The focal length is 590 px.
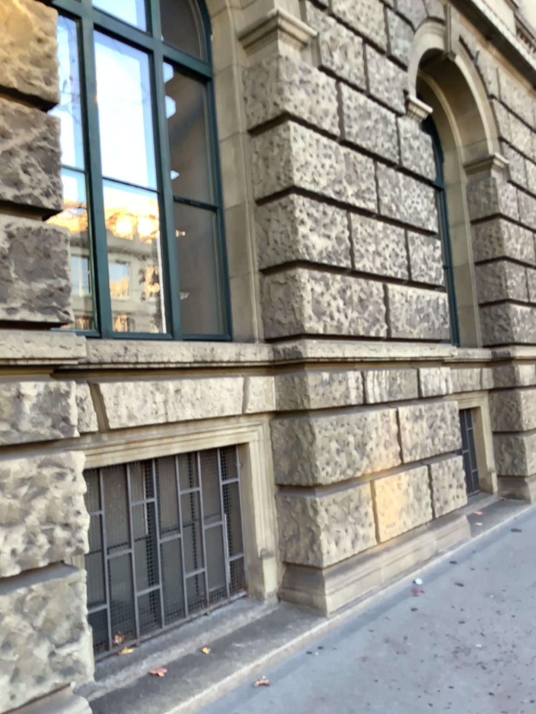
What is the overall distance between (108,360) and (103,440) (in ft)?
1.38

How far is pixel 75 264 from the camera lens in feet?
8.84

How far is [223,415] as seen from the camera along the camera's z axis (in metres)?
3.75

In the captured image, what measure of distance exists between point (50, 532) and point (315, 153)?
10.1ft

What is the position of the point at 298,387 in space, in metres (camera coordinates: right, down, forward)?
(0.22, 0.27, 4.10)

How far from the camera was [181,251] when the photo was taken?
16.0 ft

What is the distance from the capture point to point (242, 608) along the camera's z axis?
3748 millimetres

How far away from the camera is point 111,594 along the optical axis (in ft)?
10.5

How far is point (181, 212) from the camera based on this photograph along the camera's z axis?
484 centimetres

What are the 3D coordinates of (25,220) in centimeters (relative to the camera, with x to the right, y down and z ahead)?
(-104, -55, 253)

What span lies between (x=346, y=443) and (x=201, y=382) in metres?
1.20

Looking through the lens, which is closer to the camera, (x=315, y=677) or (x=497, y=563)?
(x=315, y=677)

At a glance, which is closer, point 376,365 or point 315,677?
point 315,677

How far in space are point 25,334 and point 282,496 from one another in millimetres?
2167

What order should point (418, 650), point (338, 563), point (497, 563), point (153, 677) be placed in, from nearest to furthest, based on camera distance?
point (153, 677)
point (418, 650)
point (338, 563)
point (497, 563)

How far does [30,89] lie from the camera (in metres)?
2.58

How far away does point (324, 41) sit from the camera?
4.48 metres

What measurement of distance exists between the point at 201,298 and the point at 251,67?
5.83ft

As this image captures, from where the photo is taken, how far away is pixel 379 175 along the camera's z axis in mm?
4867

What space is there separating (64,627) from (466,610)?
2554mm

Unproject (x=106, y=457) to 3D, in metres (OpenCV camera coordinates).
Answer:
(-0.83, 0.56, 3.02)

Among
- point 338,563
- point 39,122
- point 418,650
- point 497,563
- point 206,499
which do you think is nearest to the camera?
point 39,122
